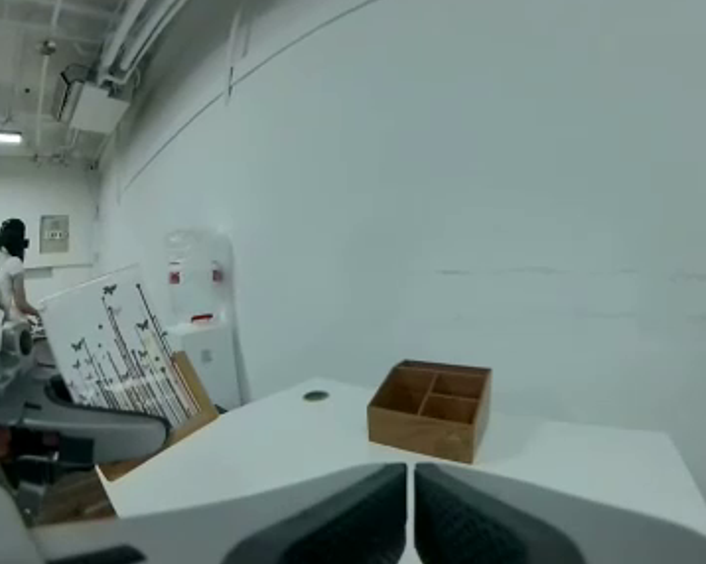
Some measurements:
Query: What's the range from the camera to the spot at (624, 245)?
Result: The depth is 535 mm.
Query: From this vantage point, how far off is the box seen at (428, 411)?
Result: The camera is 471 mm from the box seen at (428, 411).
Query: What is the depth value of the spot at (265, 344)?
Result: Depth: 1320 mm.
Query: What is the range offset of the spot at (302, 58) behind the spot at (594, 227)?
Result: Roughly 606 mm.
Query: distance from camera to the spot at (190, 332)?
Result: That's 1301 mm.
Query: Guess how far the spot at (448, 133) is from the lens.
Result: Estimated at 804 mm.
Query: How far off is the spot at (624, 245) from the spot at (265, 344)?
Result: My estimate is 1350 mm.
Query: What distance is there between the spot at (302, 58) and the box seen at (428, 411)?
Result: Around 1449 mm, point to point.
